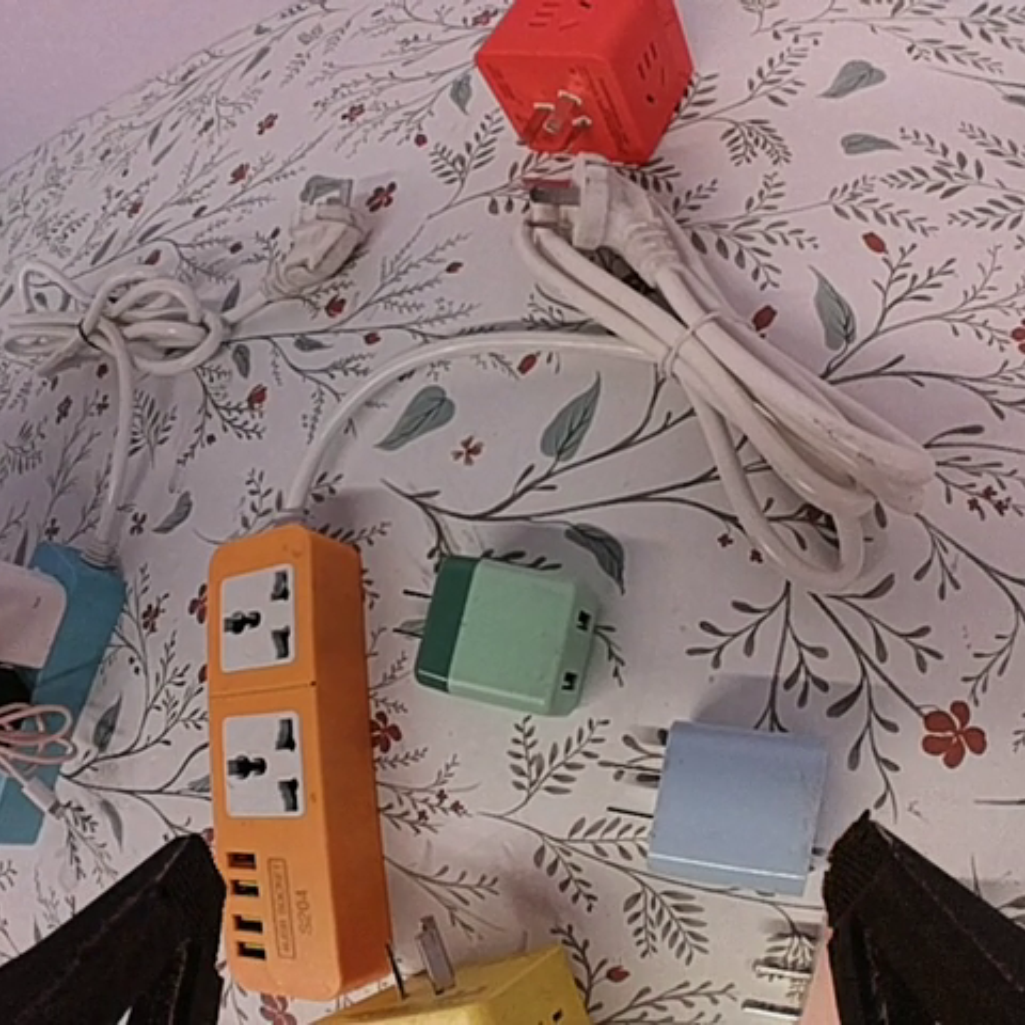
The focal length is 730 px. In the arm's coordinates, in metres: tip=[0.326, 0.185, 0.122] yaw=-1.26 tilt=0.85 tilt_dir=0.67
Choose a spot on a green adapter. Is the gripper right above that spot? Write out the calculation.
Green adapter: pixel (509, 628)
Spot straight below the gripper: (655, 821)
Gap right in the picture ≈ -0.039 m
Gap up in the picture ≈ 0.055 m
Picture right, in the arm's axes = (cos(yaw), sin(yaw)) = (cos(-1.26), sin(-1.26)) = (0.306, -0.952)
Picture up, in the arm's axes = (-sin(yaw), cos(yaw)) = (0.952, 0.306)
Move = gap right × picture right + gap up × picture up = -0.039 × (0.306, -0.952) + 0.055 × (0.952, 0.306) = (0.040, 0.054) m
Goal = tip + move = (0.326, 0.185) + (0.040, 0.054) = (0.366, 0.239) m
Length of the move = √(0.040² + 0.054²) = 0.067 m
Lined up (within 0.02 m)? 0.067 ≥ 0.02, so no
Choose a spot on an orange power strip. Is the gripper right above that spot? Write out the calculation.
Orange power strip: pixel (295, 810)
Spot straight below the gripper: (655, 821)
Gap right in the picture ≈ -0.111 m
Gap up in the picture ≈ 0.000 m
Picture right, in the arm's axes = (cos(yaw), sin(yaw)) = (cos(-1.26), sin(-1.26)) = (0.306, -0.952)
Picture up, in the arm's axes = (-sin(yaw), cos(yaw)) = (0.952, 0.306)
Move = gap right × picture right + gap up × picture up = -0.111 × (0.306, -0.952) + 0.000 × (0.952, 0.306) = (-0.034, 0.106) m
Goal = tip + move = (0.326, 0.185) + (-0.034, 0.106) = (0.292, 0.291) m
Length of the move = √((-0.034)² + 0.106²) = 0.111 m
Lined up (within 0.02 m)? 0.111 ≥ 0.02, so no
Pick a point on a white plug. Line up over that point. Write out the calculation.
White plug: pixel (16, 607)
Spot straight below the gripper: (655, 821)
Gap right in the picture ≈ -0.253 m
Gap up in the picture ≈ 0.069 m
Picture right, in the arm's axes = (cos(yaw), sin(yaw)) = (cos(-1.26), sin(-1.26)) = (0.306, -0.952)
Picture up, in the arm's axes = (-sin(yaw), cos(yaw)) = (0.952, 0.306)
Move = gap right × picture right + gap up × picture up = -0.253 × (0.306, -0.952) + 0.069 × (0.952, 0.306) = (-0.012, 0.262) m
Goal = tip + move = (0.326, 0.185) + (-0.012, 0.262) = (0.314, 0.447) m
Length of the move = √((-0.012)² + 0.262²) = 0.262 m
Lined up to begin with (within 0.02 m)? 0.262 ≥ 0.02, so no
